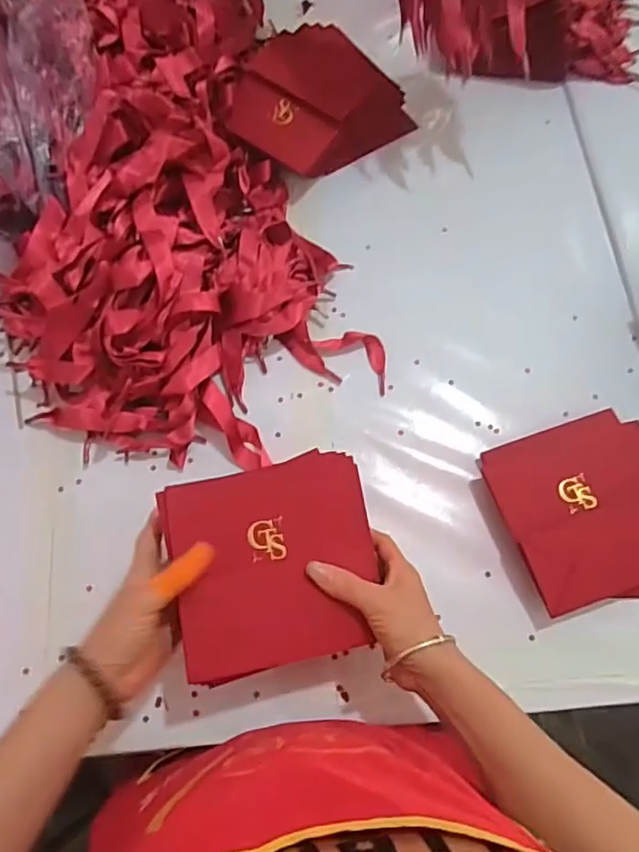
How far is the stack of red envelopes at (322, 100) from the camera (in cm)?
66.2
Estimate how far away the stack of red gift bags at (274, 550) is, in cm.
43.5
